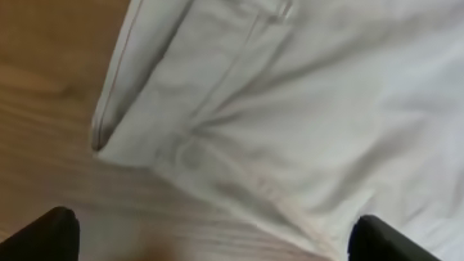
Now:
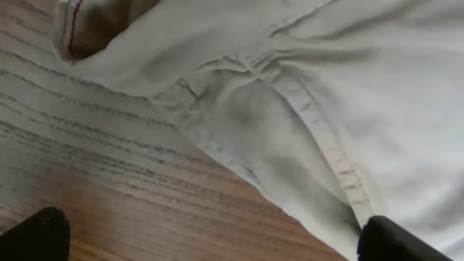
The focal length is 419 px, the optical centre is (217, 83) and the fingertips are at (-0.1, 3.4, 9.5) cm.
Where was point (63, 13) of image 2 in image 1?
[93, 133]
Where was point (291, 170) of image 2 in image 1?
[233, 190]
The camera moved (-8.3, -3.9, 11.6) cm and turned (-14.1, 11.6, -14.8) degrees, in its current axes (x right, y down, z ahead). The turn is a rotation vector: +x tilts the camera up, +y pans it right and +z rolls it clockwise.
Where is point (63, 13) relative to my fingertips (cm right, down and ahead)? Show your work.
Match in image 1: (93, 133)
Lens distortion: small
With the camera's turn undone = (93, 133) rotated by (14.1, -11.6, 14.8) degrees = (-4, -19)
Parallax in x = -4 - 63 = -67 px
Pixels from centre = -4 - 217 = -221 px
Depth = (focal length · move right - pixels from centre · move ahead) / parallax = (419 · (-8.3) - (-221) · 11.6) / (-67) = (-3477.7 - (-2563.6)) / (-67) = -914.1 / (-67) = 13.6 cm
Right of the camera = (x - centre x) · depth / focal length = (63 - 217) · 13.6 / 419 = -5.0 cm
Down from the camera = (y - centre y) · depth / focal length = (13 - 83) · 13.6 / 419 = -2.3 cm
Offset = (right, down, depth) - fingertips = (-5.0, -2.3, 13.6) - (-0.1, 3.4, 9.5) = (-4.9, -5.7, 4.1) cm
If I closed now, would that point be between the fingertips? no
